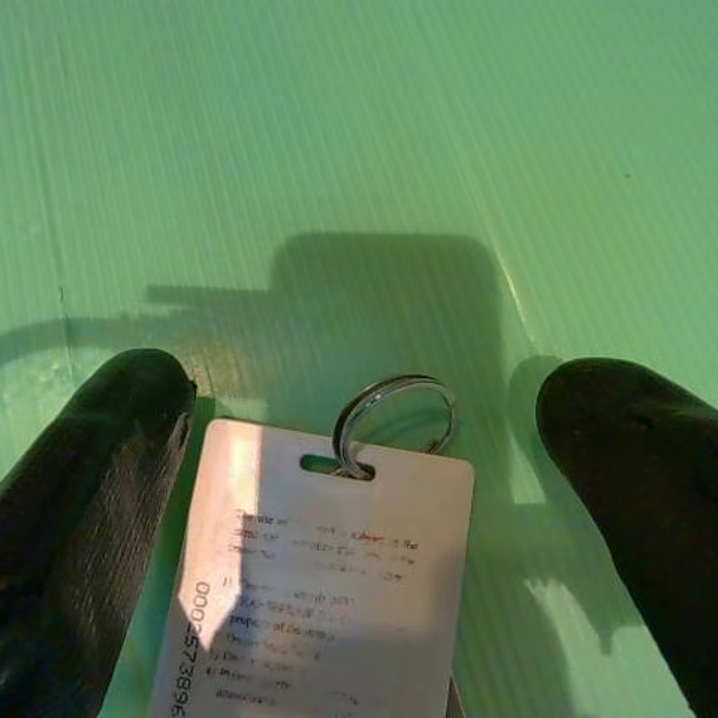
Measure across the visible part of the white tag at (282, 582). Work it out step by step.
Actual size: about 4.5 cm
Opposite edges: (181, 565), (456, 613)
Size in pixels = sqrt((456 - 181)^2 + (613 - 565)^2) = 279 px
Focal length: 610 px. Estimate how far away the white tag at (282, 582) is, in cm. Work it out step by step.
Depth = focal length * actual size / size in pixels = 610 * 4.5 / 279 = 9.8 cm
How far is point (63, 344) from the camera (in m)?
0.121
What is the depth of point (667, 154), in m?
0.135
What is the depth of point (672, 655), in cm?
7.5
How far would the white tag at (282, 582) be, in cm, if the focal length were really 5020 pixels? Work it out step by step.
Depth = focal length * actual size / size in pixels = 5020 * 4.5 / 279 = 81.0 cm
